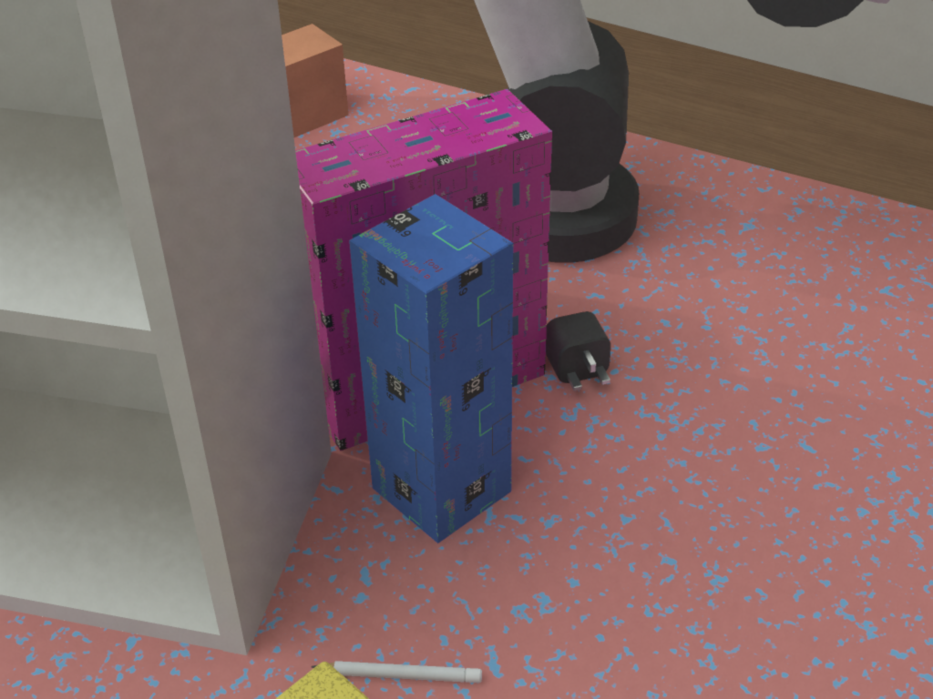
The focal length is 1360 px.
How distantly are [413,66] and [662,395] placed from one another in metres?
2.27

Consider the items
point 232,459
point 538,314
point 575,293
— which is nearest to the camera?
point 232,459

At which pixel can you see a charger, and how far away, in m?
[578,349], 0.997 m

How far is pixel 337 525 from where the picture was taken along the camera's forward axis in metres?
0.92

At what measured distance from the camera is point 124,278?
701 mm

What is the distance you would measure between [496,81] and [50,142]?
2377 mm

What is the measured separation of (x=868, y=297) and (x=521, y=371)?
297mm

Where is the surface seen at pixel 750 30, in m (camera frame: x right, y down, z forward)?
(0.648, -0.729, 3.113)

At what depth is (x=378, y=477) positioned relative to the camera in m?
0.93

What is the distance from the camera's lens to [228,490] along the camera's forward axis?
766 mm

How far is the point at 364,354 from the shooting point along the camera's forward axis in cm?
85.4

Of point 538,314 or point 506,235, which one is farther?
point 538,314

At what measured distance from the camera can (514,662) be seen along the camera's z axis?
83.4 cm

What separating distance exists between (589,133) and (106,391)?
1.349 ft

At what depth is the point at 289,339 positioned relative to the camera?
83.7cm

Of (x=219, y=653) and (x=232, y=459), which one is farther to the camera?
(x=219, y=653)

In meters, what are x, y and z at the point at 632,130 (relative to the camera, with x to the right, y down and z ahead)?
(0.359, -0.473, 2.941)

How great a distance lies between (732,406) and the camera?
99.8 cm
